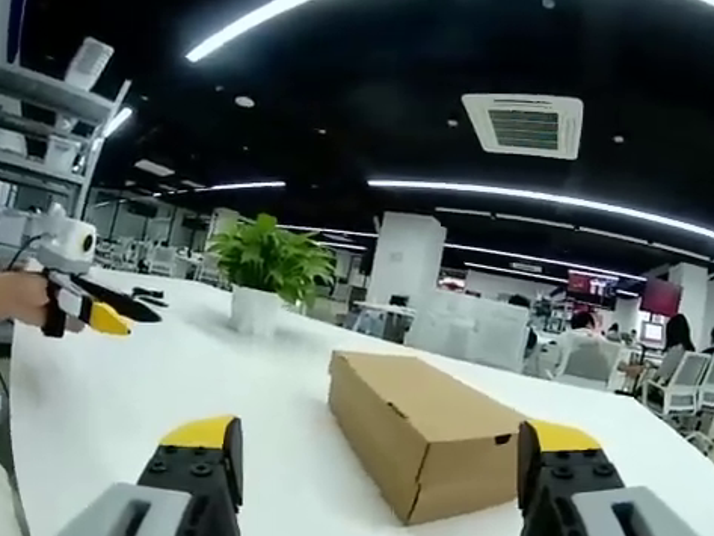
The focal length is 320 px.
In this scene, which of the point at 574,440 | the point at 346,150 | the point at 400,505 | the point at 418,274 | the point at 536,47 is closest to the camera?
the point at 574,440

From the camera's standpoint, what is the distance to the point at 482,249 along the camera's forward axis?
16.394 feet

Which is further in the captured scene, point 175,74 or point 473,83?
point 175,74

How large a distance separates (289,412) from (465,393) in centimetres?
24.5

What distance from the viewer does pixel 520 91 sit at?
1932 millimetres

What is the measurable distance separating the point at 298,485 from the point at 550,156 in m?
3.139

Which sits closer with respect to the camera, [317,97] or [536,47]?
[536,47]

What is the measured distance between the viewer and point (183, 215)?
16.234 ft

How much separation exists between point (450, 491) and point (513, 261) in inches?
203.44

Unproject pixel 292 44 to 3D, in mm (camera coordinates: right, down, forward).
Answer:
(-546, -1848, 2105)

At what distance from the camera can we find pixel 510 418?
0.272 meters

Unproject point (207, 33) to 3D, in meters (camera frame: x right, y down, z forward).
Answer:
(-1.260, -1.974, 1.895)

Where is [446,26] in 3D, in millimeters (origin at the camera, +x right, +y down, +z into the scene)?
(578, -1643, 1621)

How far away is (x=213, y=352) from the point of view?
59.5 cm

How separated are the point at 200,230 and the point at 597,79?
18.605ft

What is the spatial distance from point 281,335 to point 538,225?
5004mm

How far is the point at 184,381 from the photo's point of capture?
41.5 cm

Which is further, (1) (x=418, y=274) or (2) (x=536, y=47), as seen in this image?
(1) (x=418, y=274)

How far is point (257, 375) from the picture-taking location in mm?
537

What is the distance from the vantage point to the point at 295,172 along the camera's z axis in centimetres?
471.0

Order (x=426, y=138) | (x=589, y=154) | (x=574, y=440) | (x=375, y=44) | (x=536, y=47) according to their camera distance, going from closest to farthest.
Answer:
1. (x=574, y=440)
2. (x=536, y=47)
3. (x=375, y=44)
4. (x=589, y=154)
5. (x=426, y=138)

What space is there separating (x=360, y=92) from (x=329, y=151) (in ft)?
4.350

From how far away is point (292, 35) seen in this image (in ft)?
6.561
